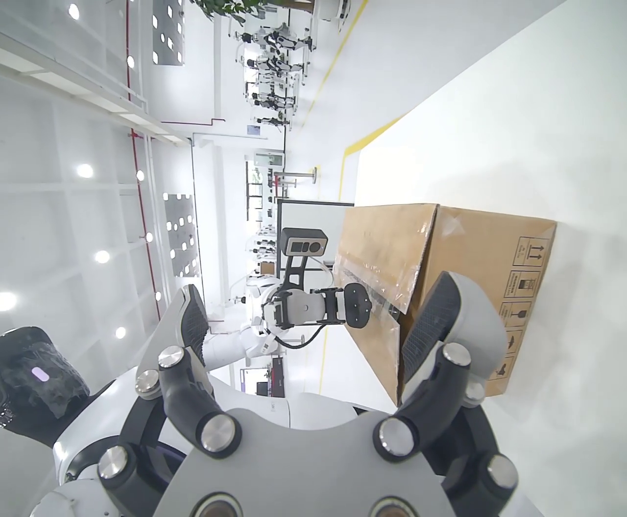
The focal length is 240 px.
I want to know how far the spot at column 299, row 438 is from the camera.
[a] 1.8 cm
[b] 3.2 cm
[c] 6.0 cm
[c] 6.0 cm
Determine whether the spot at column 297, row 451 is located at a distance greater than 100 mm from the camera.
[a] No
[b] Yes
[a] No
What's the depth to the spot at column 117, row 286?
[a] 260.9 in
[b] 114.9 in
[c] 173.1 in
[c] 173.1 in
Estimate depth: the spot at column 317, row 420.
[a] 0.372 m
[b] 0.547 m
[b] 0.547 m
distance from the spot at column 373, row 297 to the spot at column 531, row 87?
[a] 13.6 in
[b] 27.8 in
[a] 13.6 in
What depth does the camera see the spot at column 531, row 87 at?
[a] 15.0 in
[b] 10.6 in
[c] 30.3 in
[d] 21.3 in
[b] 10.6 in
